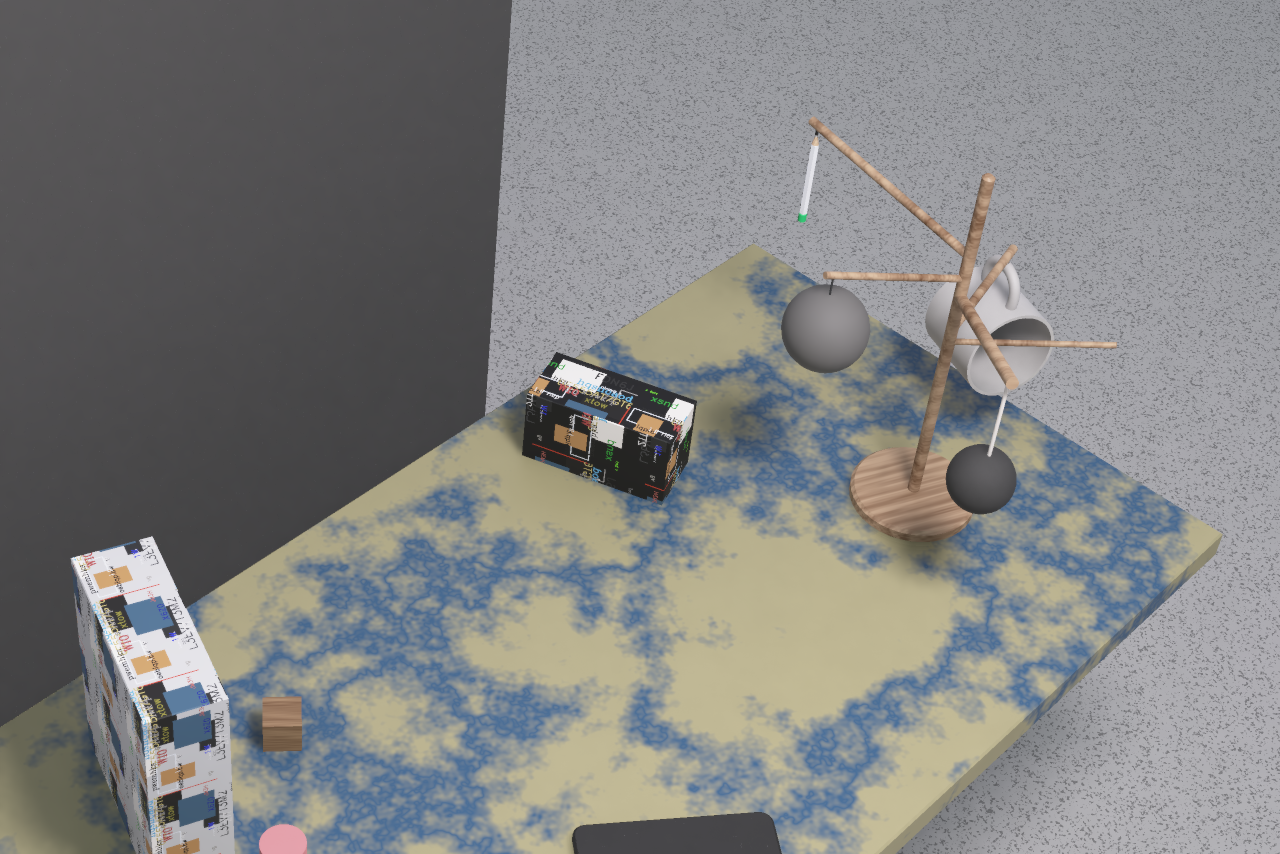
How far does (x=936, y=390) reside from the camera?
2006mm

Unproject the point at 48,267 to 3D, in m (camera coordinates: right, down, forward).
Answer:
(-0.540, -0.146, 2.129)

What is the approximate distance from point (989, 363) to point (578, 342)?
108.9 centimetres

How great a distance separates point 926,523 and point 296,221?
739 millimetres

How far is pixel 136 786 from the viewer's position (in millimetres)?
1662

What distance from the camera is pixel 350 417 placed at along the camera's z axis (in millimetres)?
2634

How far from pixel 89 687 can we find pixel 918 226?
6.302 feet

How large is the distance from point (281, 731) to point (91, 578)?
0.224m

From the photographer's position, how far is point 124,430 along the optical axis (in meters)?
2.336

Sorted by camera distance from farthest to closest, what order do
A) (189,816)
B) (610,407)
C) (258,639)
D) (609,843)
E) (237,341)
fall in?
1. (237,341)
2. (610,407)
3. (258,639)
4. (609,843)
5. (189,816)

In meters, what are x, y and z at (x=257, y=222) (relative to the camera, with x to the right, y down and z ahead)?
(-0.381, -0.204, 2.325)

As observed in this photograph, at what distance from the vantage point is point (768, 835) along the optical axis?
5.904ft

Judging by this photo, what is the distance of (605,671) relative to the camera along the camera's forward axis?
1918 millimetres

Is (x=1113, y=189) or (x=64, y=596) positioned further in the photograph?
(x=1113, y=189)

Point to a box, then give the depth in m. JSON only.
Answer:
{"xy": [153, 703], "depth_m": 1.587}

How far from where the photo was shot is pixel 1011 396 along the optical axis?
10.352 feet

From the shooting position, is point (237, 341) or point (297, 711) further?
point (237, 341)

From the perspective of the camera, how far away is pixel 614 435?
6.677 ft
